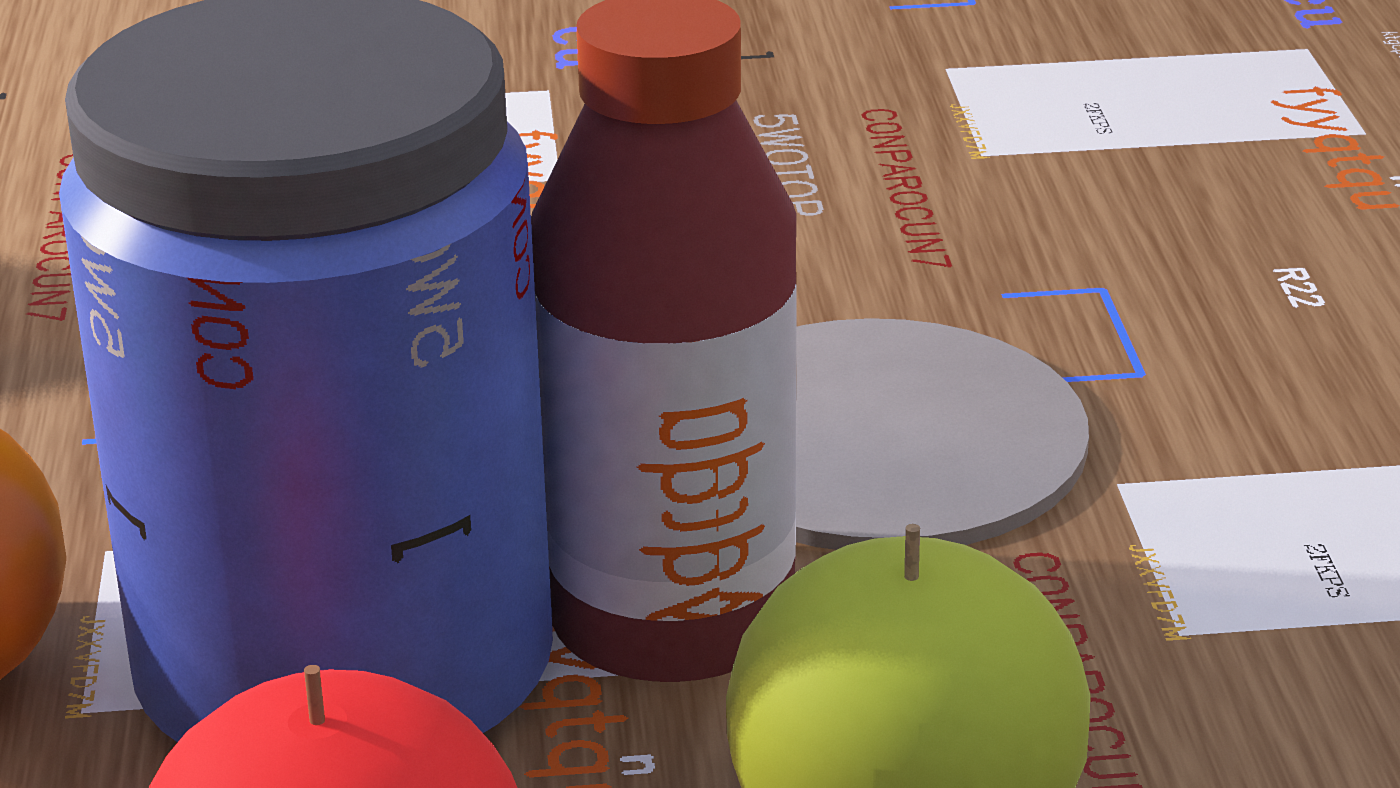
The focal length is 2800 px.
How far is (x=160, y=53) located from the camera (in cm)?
50.0

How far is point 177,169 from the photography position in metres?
0.46

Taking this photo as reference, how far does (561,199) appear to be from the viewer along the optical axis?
1.699 feet

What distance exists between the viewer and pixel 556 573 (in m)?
0.56

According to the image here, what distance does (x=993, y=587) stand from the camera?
0.48 metres

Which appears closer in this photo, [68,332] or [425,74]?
[425,74]

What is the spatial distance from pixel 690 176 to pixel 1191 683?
0.15 meters

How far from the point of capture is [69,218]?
1.603 ft

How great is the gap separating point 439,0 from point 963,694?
0.44 m

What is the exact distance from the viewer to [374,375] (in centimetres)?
48.1

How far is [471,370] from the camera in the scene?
49.4 cm

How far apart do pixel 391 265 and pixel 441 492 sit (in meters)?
0.05

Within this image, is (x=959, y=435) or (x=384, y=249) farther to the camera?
(x=959, y=435)

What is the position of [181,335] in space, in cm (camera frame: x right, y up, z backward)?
(-8.8, 1.0, -47.7)

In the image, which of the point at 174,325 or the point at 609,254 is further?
the point at 609,254

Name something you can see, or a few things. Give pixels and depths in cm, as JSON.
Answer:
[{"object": "bottle", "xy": [665, 349], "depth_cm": 51.6}]

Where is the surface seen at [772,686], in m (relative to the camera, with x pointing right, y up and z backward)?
(0.012, -0.050, -0.478)

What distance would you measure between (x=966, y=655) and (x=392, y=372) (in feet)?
0.36
